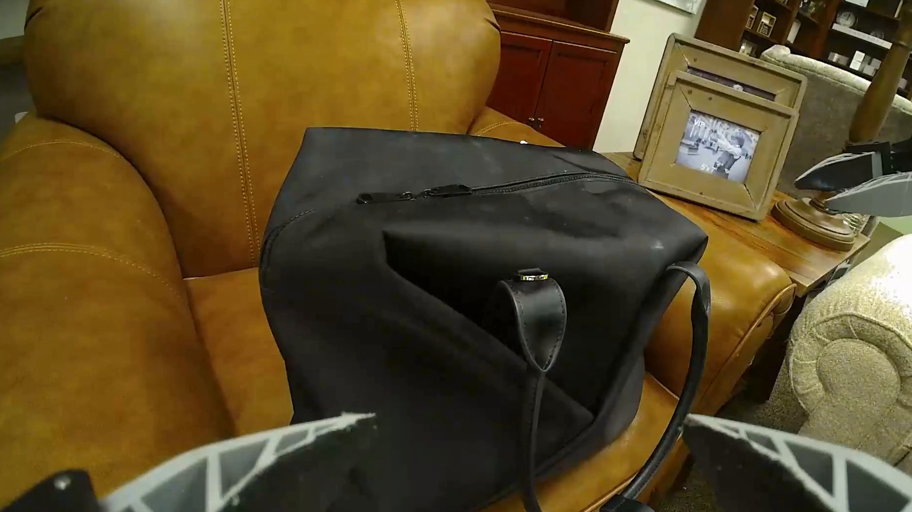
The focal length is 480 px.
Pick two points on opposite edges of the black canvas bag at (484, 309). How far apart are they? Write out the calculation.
Physical size ~ 33.2 cm
Opposite edges: (484, 506), (485, 138)
Size in the image = sqrt((485 - 484)**2 + (506 - 138)**2) = 368 px
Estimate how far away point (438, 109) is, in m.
0.85
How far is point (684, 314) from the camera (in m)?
0.65
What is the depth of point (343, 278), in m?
0.28
